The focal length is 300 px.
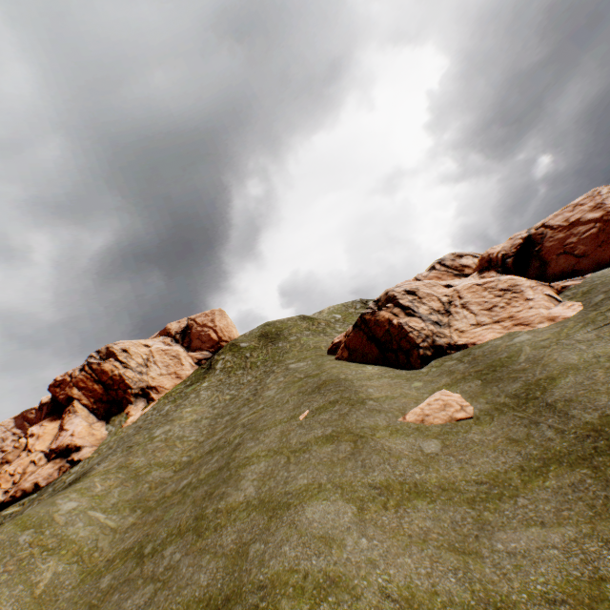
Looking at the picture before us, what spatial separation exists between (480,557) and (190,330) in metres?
49.1

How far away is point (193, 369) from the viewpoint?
44062 mm

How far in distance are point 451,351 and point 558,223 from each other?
44.5ft

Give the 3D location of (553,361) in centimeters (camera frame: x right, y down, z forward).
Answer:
(1005, 230, 1234)

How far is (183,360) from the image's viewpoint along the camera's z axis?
148ft

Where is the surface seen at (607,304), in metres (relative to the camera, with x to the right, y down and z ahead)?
(14.13, -0.02, 14.24)

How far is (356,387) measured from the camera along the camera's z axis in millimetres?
18359

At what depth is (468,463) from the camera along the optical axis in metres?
9.97

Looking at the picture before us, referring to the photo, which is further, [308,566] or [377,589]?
[308,566]

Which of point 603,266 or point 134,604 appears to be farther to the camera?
point 603,266

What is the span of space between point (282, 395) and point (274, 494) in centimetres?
1147

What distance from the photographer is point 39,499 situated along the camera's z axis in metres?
26.3

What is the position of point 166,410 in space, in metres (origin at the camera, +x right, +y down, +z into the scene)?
(-15.12, 11.48, 33.25)

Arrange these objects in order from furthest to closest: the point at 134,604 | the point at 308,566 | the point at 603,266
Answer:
the point at 603,266 → the point at 134,604 → the point at 308,566

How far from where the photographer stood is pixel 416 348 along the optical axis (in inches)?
795

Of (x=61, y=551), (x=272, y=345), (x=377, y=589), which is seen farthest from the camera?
(x=272, y=345)

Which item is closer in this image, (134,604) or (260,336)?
(134,604)

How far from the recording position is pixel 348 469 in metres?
11.3

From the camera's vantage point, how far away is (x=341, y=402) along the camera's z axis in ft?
55.0

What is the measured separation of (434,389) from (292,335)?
86.9 ft

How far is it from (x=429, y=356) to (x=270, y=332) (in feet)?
90.5

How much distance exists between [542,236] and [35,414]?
212ft

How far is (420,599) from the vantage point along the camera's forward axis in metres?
6.58
